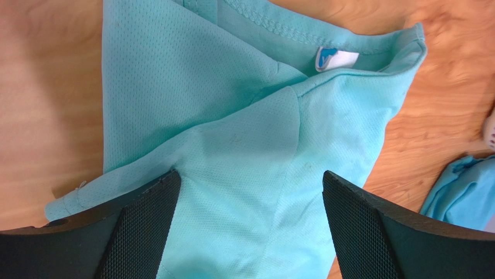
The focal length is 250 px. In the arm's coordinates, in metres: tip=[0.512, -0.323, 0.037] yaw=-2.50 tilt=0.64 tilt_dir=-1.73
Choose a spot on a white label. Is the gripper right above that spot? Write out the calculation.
White label: pixel (336, 58)
Spot straight below the gripper: (244, 168)
Gap right in the picture ≈ 0.065 m
Gap up in the picture ≈ 0.062 m
Picture right, in the arm's axes = (cos(yaw), sin(yaw)) = (cos(-2.50), sin(-2.50)) = (-0.801, -0.598)
Picture up, in the arm's axes = (-sin(yaw), cos(yaw)) = (0.598, -0.801)
Move = gap right * picture right + gap up * picture up = 0.065 * (-0.801, -0.598) + 0.062 * (0.598, -0.801) = (-0.015, -0.089) m
Goal = tip + move = (0.512, -0.323) + (-0.015, -0.089) = (0.497, -0.412) m
Length of the move = sqrt((-0.015)^2 + (-0.089)^2) = 0.090 m
Lined up (within 0.02 m)? 0.090 >= 0.02, so no
